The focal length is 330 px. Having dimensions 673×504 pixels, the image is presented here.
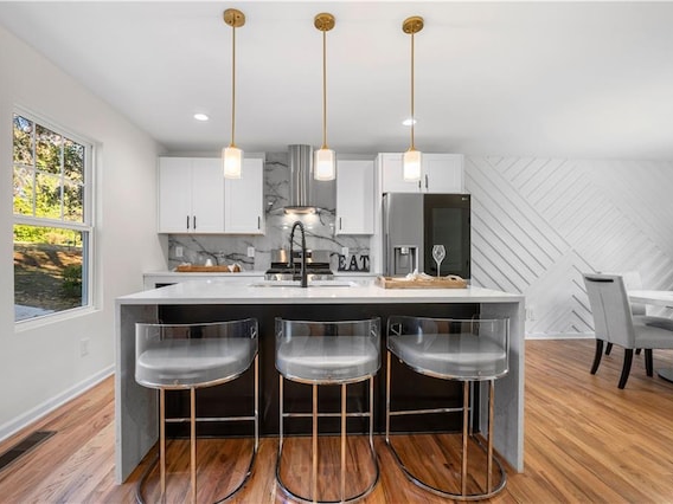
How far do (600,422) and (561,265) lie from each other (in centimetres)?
275

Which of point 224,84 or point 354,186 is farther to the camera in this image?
point 354,186

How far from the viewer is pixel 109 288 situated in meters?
2.82

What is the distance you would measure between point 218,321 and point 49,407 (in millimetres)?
1436

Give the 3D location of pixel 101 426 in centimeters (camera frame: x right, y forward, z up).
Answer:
(-147, 201, -109)

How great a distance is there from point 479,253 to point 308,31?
3.45 meters

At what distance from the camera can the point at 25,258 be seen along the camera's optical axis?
2111mm

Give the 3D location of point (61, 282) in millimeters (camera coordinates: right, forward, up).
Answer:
(-2085, 2423, -227)

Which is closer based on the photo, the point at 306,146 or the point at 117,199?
the point at 117,199

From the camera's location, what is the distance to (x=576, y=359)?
357 centimetres

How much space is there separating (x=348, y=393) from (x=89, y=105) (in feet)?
9.59

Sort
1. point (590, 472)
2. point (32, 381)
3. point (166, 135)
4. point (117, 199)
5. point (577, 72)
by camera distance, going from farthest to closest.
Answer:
point (166, 135) > point (117, 199) > point (577, 72) > point (32, 381) > point (590, 472)

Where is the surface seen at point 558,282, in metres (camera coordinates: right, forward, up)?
(2.88, 4.51, -0.39)

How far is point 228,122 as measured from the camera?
320cm

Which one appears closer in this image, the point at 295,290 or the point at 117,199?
the point at 295,290

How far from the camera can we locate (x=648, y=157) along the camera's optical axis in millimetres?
4498

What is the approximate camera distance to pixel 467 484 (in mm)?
1596

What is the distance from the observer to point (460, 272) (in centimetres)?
365

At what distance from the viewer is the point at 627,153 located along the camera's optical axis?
4.29 meters

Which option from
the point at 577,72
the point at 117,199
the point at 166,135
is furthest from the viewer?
the point at 166,135

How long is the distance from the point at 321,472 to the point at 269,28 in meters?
2.37

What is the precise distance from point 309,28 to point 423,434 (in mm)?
2450

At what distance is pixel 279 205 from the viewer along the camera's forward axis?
4221 millimetres
